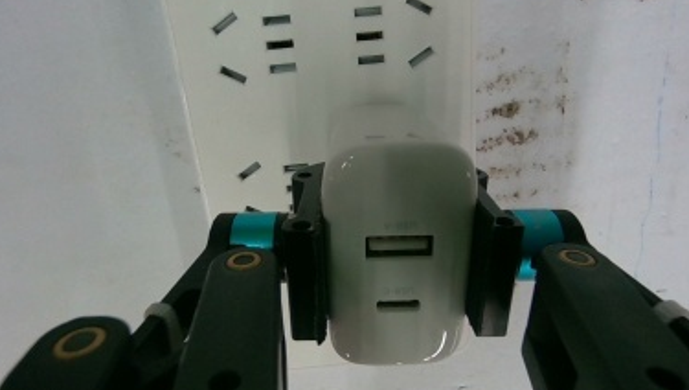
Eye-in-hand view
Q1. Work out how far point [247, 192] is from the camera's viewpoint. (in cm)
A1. About 12.4 cm from the camera.

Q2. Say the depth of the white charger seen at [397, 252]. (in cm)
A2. Approximately 8.6 cm.

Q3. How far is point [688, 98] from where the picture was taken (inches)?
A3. Point [688, 98] sits about 5.9 in away.

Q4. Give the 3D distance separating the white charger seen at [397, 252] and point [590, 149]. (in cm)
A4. Around 11.3 cm, point to point.

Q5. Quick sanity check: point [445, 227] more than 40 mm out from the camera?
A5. Yes

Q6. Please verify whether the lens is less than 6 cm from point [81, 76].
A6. No

